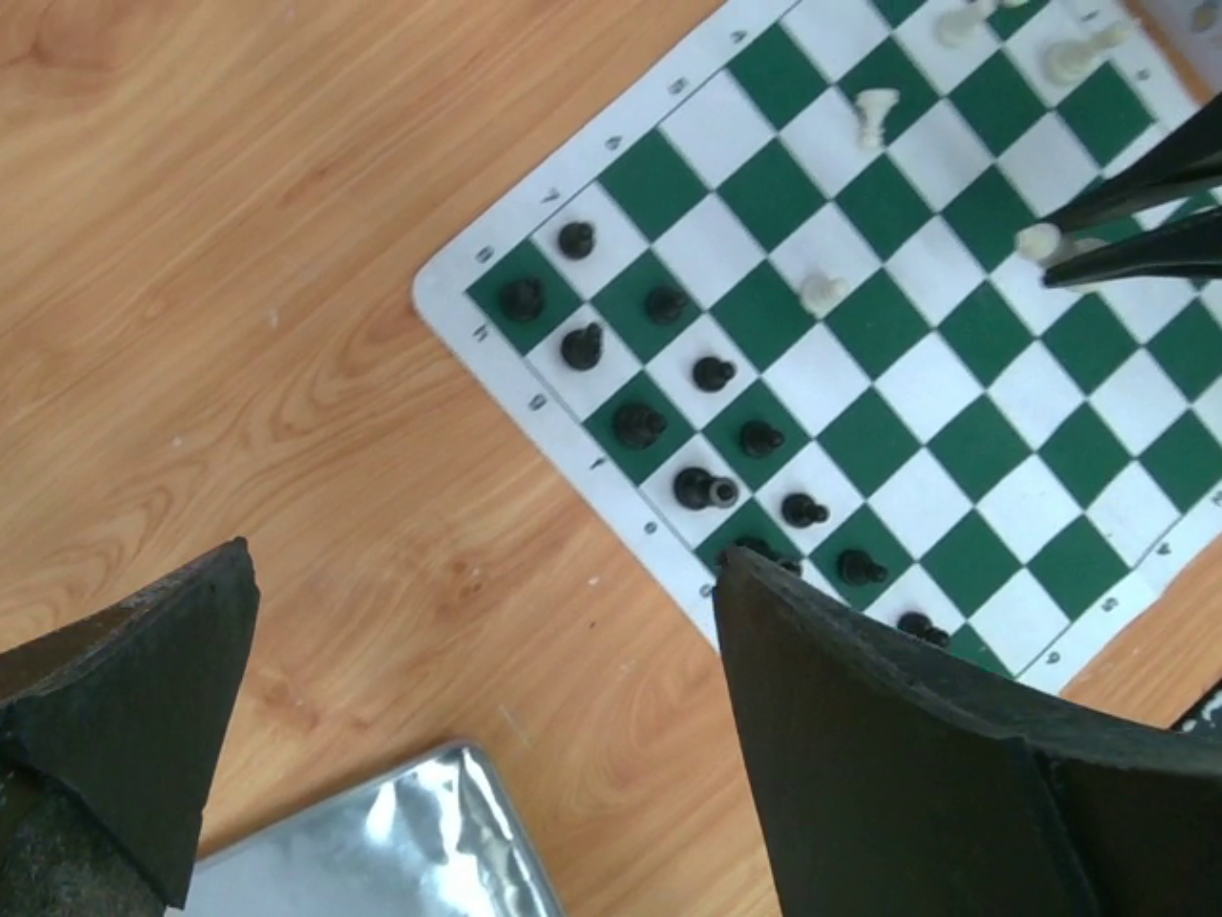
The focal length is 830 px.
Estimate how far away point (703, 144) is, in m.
0.356
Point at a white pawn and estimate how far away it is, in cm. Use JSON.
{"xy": [1070, 56], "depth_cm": 36.7}
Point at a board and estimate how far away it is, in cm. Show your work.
Pixel: (1032, 428)
Endpoints: (673, 52), (1156, 596)
Span in the image = sqrt((1156 - 673)^2 + (596 - 52)^2) = 727 px
Physical span ≈ 33.4 cm
Distance = focal length * physical span / span in the image = 830 * 33.4 / 727 = 38.1 cm
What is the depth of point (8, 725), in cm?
7.3
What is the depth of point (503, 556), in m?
0.353
